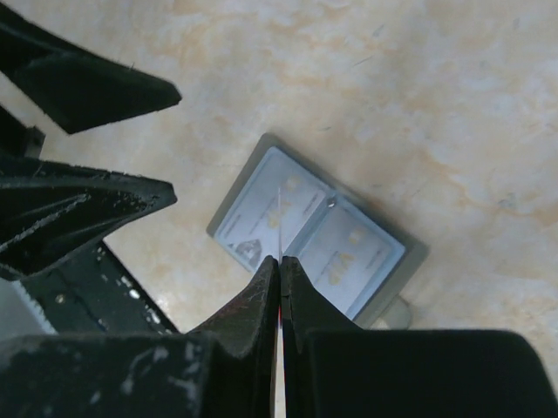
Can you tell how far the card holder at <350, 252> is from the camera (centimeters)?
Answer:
Estimated at 27.2cm.
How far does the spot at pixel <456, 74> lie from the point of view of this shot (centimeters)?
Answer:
That's 25.6cm.
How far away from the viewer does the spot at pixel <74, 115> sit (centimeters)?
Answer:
That's 22.3cm.
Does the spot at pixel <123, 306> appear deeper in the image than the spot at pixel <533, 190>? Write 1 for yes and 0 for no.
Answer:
1
